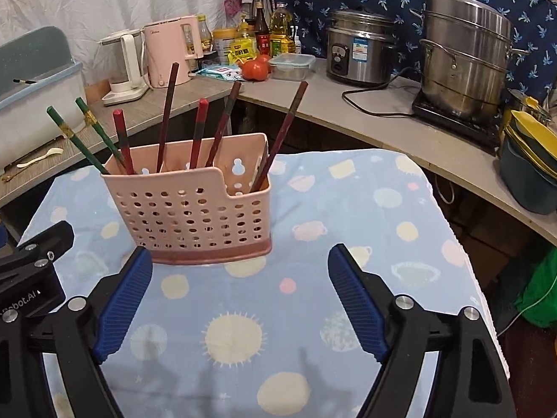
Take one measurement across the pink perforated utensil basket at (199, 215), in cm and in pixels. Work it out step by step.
Physical size ≈ 15.8 cm
Edges: (182, 140), (195, 263)
Size in the image = √((195 − 182)² + (263 − 140)²) = 124 px
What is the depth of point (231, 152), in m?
0.313
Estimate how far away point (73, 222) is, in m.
0.402
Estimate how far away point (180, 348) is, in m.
0.241
